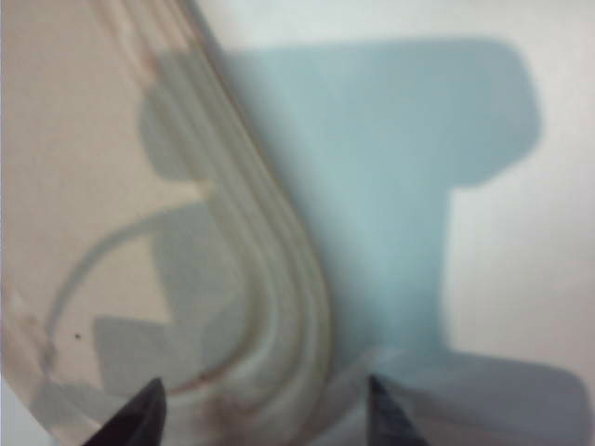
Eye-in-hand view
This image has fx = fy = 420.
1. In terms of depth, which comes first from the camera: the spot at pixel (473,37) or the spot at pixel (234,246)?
spot at pixel (473,37)
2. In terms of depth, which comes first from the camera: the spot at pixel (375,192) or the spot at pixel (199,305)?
spot at pixel (375,192)
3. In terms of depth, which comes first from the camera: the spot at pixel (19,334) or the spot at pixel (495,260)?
spot at pixel (495,260)
